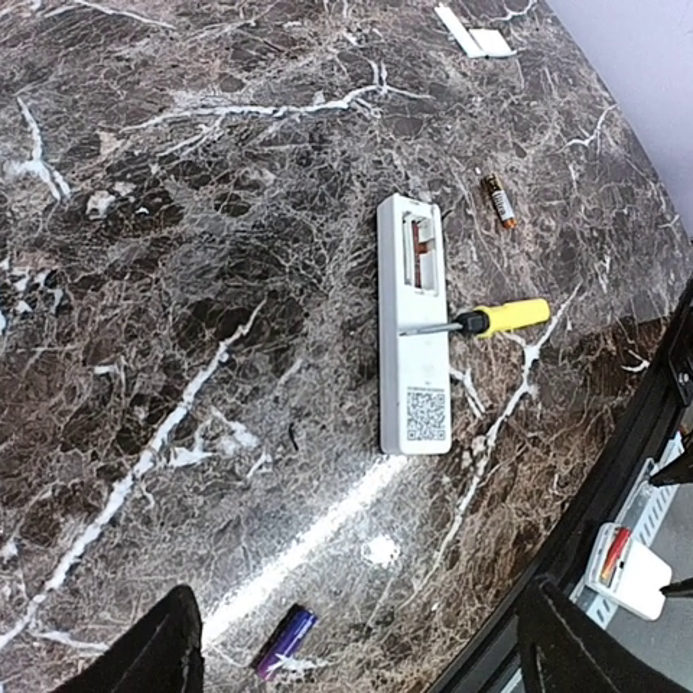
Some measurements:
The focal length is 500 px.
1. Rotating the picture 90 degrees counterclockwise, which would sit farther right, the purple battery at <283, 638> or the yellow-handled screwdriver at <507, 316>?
the purple battery
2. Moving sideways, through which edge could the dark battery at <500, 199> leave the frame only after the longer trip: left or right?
left
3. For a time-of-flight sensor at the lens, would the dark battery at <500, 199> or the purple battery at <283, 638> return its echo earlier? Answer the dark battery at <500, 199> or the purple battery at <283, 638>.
the purple battery
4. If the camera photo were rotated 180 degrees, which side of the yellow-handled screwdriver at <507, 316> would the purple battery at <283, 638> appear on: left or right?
right
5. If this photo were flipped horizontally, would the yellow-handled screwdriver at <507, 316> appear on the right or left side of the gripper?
left
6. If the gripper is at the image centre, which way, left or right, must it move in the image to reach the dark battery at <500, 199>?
right
